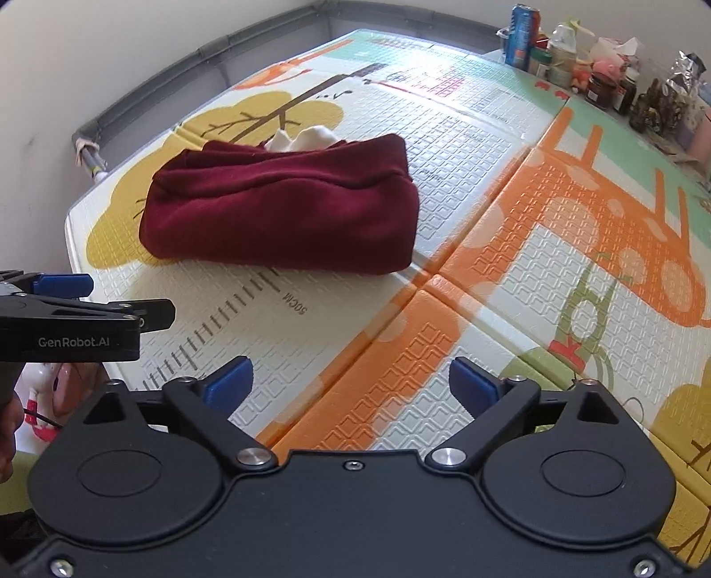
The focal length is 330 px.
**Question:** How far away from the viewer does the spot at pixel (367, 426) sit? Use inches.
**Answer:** Looks like 10.2 in.

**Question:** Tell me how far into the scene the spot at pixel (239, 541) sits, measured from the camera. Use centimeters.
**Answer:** 3.6 cm, roughly.

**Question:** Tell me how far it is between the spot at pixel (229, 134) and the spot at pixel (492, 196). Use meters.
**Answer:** Around 0.434 m.

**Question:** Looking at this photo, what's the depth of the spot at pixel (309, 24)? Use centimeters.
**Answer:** Around 150.3 cm.

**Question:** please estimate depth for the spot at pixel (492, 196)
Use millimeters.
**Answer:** 368 mm or so.

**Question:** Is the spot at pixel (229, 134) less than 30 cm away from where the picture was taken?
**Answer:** no

